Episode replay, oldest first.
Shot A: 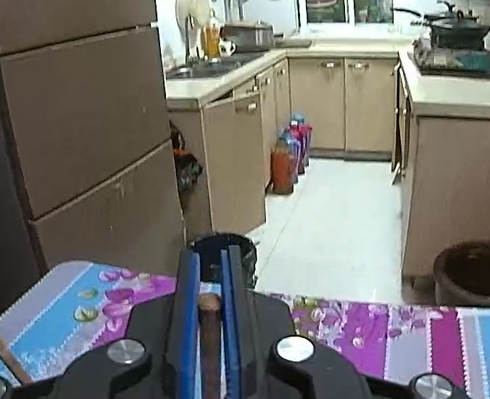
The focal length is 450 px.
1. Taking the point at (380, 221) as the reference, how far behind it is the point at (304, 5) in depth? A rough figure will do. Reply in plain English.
0.9 meters.
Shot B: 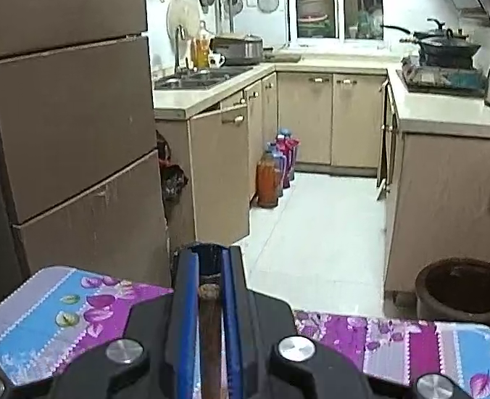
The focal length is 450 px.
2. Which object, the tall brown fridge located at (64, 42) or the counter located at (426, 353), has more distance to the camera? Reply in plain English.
Probably the tall brown fridge.
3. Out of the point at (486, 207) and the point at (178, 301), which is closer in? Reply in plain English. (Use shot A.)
It looks like the point at (178, 301) is nearer.
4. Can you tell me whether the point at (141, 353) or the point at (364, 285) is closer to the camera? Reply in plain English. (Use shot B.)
The point at (141, 353) is the nearer one.
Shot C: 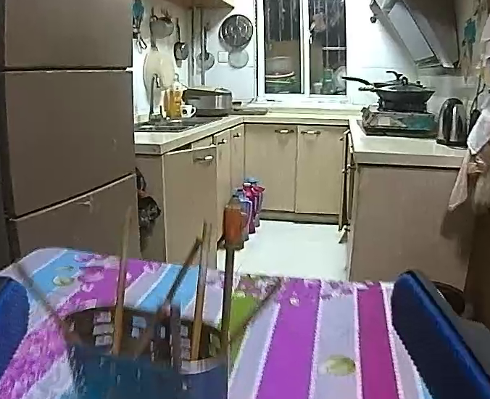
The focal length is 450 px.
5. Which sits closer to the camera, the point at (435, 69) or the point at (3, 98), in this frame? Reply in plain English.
That's the point at (3, 98).
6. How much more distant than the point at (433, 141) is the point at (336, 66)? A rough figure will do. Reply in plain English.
Roughly 1.6 meters.
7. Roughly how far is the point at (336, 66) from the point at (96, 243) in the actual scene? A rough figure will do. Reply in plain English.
That's roughly 2.9 meters.
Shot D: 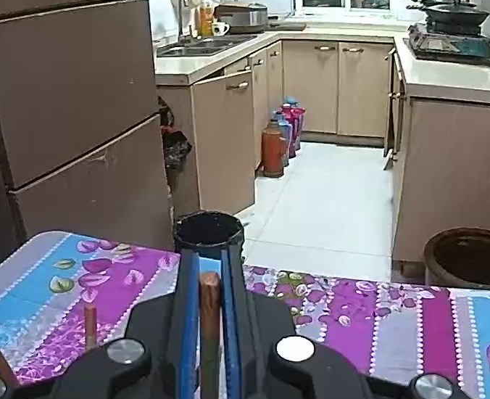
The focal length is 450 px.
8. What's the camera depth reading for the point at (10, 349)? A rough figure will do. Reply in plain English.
Approximately 0.5 meters.
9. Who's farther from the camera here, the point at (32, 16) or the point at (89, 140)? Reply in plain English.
The point at (89, 140) is farther.
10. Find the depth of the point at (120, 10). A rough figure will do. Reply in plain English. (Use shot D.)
The camera is 1.0 meters from the point at (120, 10).
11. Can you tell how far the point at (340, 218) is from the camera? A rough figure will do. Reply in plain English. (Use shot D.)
2.2 meters from the camera.
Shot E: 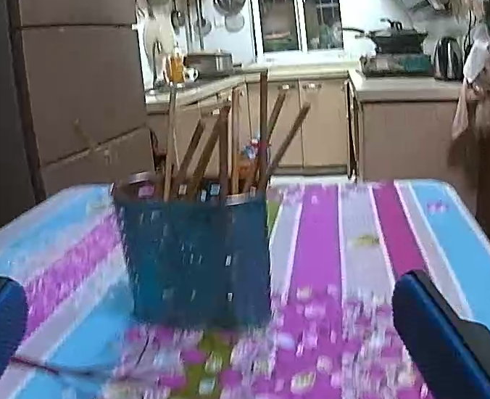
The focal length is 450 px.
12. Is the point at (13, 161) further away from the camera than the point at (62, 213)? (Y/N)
Y
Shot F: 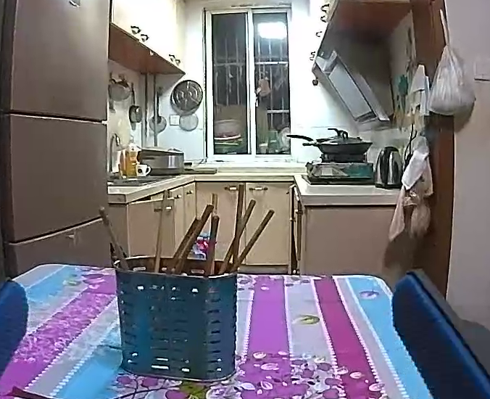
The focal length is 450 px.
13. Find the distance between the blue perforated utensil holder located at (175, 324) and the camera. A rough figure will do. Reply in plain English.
It's about 0.5 meters away.
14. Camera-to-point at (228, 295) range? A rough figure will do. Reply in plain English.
0.5 meters.
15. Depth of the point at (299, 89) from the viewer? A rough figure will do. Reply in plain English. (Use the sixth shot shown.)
That's 3.8 meters.
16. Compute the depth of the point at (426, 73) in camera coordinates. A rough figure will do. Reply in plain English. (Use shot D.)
It's roughly 1.6 meters from the lens.
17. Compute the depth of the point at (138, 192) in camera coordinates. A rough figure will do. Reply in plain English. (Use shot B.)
The depth is 1.3 meters.
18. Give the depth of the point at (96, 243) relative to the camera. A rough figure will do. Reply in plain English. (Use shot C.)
It's about 1.3 meters away.
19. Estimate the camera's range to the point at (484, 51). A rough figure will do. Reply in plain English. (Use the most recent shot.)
About 1.5 meters.
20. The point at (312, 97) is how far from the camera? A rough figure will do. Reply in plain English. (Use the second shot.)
3.0 meters.
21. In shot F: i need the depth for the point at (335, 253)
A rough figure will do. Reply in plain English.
Its depth is about 1.9 meters.
